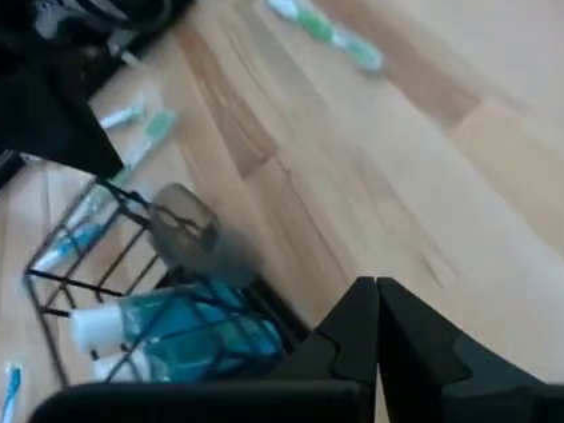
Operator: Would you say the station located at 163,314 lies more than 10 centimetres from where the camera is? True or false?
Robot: true
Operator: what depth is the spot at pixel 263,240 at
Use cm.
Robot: About 30.8 centimetres.
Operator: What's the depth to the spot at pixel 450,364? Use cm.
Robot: The camera is 6.1 centimetres from the spot at pixel 450,364.
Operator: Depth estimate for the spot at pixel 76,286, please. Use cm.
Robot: 37.9 centimetres.
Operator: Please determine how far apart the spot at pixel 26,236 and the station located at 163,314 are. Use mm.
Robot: Just about 348 millimetres.
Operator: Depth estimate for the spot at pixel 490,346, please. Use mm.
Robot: Roughly 197 millimetres from the viewpoint.
